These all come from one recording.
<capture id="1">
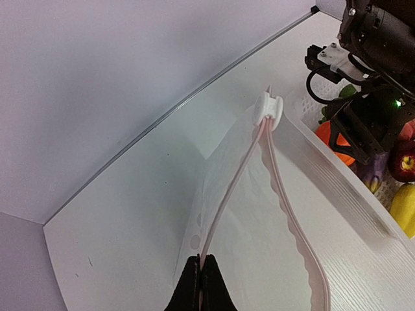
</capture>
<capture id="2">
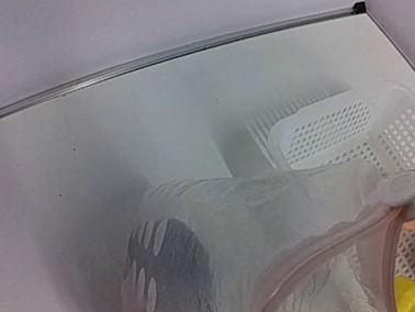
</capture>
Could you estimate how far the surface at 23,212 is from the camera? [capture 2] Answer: 16.8 inches
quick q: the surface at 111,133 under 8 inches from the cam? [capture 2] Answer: No
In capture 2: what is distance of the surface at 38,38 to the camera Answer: 17.3 inches
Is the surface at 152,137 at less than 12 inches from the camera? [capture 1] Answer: No
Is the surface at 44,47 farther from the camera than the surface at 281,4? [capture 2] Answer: No
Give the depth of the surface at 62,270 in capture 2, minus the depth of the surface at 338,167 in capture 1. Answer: 5.8 inches
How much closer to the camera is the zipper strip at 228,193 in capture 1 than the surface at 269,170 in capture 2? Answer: 4.3 inches
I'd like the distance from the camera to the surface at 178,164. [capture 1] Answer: 18.3 inches
